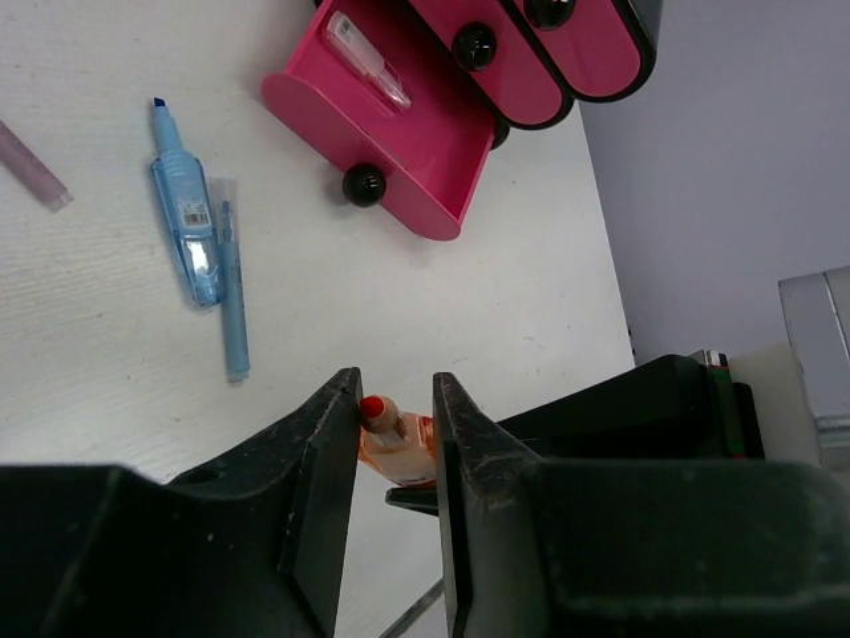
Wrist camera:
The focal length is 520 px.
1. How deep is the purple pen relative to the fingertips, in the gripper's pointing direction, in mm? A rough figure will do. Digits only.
123
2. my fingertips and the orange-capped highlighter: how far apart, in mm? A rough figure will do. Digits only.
17
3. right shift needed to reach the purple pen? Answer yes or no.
No
